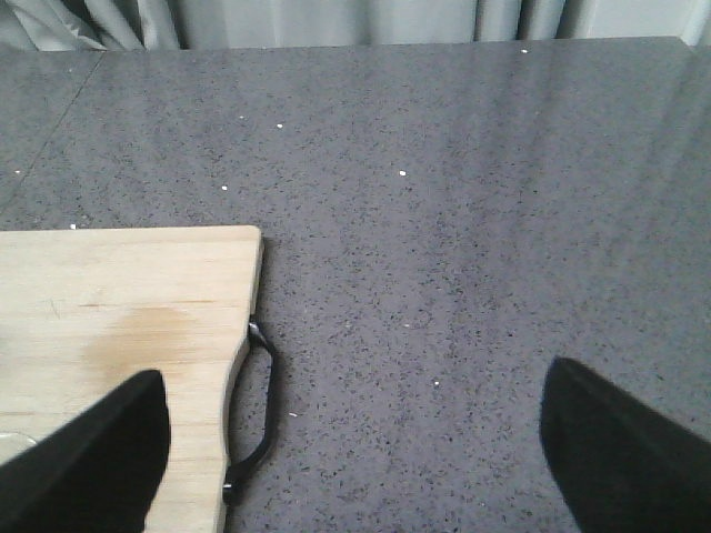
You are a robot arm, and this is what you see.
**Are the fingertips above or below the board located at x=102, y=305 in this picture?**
below

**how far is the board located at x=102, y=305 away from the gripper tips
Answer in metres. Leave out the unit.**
0.287

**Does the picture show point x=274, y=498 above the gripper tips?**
no

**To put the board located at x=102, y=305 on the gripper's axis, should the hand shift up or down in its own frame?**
down

